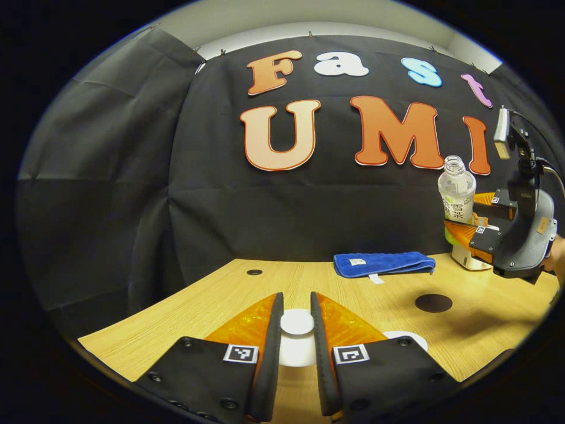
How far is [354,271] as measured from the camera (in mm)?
552

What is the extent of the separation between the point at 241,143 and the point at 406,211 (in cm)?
69.7

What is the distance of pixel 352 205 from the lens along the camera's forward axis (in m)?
0.641

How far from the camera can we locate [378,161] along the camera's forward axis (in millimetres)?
589

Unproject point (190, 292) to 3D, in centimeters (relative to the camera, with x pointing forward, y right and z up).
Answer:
(42.1, -25.3, -24.4)

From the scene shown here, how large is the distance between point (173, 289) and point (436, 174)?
3.880ft

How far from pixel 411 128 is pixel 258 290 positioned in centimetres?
82.4

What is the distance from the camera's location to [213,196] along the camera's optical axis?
0.720m

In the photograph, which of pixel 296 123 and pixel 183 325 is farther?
pixel 296 123

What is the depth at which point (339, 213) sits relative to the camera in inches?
25.91

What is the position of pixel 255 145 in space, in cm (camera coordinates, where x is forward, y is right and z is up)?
(68.2, -10.9, 29.0)

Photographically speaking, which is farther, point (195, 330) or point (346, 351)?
point (195, 330)

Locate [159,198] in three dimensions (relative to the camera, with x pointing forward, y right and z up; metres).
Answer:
(0.618, -0.477, 0.060)

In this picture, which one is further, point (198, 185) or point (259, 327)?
point (198, 185)

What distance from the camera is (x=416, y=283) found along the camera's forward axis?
1.321ft

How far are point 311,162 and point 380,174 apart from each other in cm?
25.5

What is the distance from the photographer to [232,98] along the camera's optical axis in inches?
26.66

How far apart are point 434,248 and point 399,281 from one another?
297 mm

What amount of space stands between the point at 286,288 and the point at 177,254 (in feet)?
1.705

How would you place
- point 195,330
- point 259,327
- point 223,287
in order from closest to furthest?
1. point 259,327
2. point 195,330
3. point 223,287

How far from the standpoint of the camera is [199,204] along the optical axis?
28.04 inches

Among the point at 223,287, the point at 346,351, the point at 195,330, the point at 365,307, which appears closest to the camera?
the point at 346,351

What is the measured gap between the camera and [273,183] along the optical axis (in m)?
0.689
